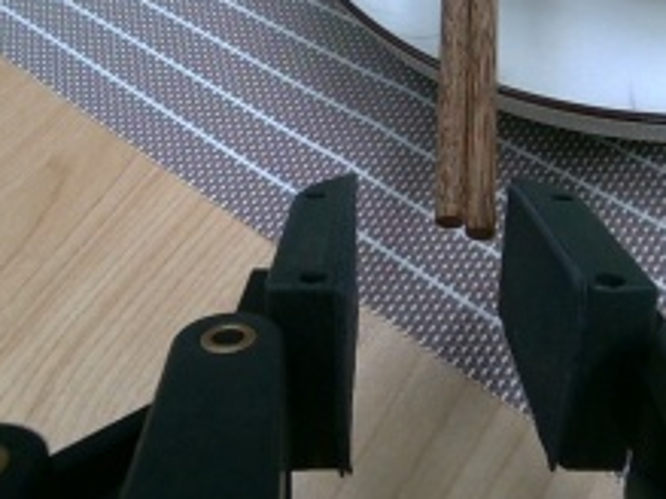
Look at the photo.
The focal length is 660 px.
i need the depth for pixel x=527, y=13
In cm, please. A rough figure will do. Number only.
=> 16
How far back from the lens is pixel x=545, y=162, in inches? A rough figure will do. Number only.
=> 6
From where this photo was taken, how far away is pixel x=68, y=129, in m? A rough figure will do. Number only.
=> 0.18
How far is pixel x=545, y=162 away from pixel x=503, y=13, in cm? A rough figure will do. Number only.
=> 4
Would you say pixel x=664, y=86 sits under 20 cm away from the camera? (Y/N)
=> Y
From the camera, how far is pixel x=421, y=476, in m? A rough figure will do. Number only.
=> 0.12
